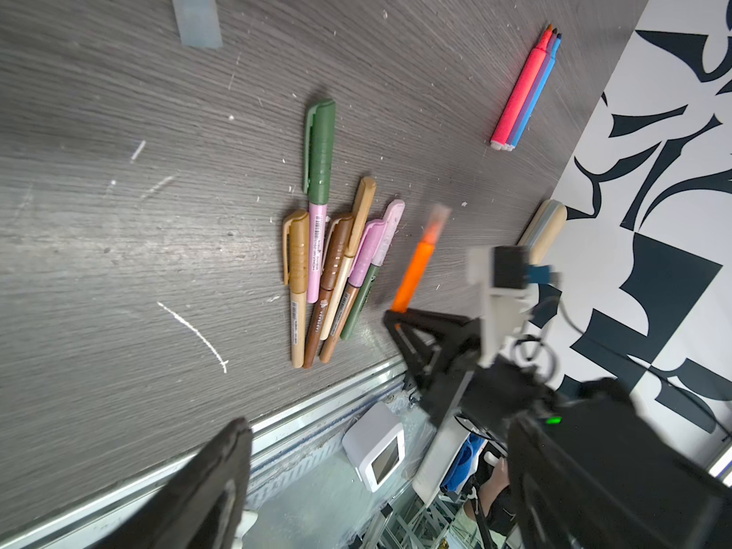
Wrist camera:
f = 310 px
<question>Taking 600 mm as the threshold, is the orange pen @ (416, 275) beyond it from the camera?
Options: Yes | No</question>
<answer>No</answer>
<question>How far away does point (564, 201) sit from the point where this was shot?
Options: 668 mm | 1327 mm</question>
<answer>668 mm</answer>
<question>What distance separates point (488, 42) from the camera?
Options: 399 mm | 259 mm | 613 mm</question>
<answer>259 mm</answer>
<question>In terms of depth, which comes first from the camera: point (33, 437) or point (444, 448)?
Options: point (444, 448) | point (33, 437)</question>
<answer>point (33, 437)</answer>
